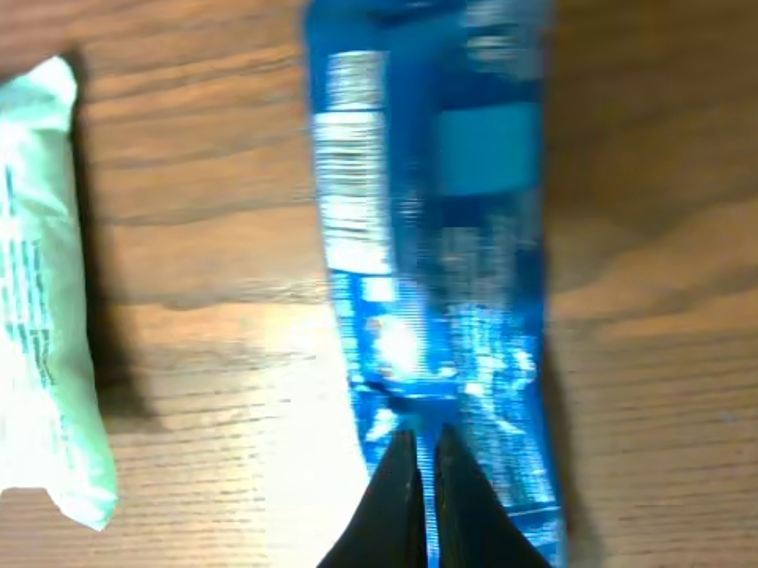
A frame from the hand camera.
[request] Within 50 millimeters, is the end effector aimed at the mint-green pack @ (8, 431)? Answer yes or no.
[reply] No
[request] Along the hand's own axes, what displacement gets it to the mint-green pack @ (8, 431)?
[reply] Left by 109 millimeters, down by 23 millimeters and forward by 35 millimeters
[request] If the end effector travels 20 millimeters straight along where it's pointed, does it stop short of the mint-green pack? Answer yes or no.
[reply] Yes
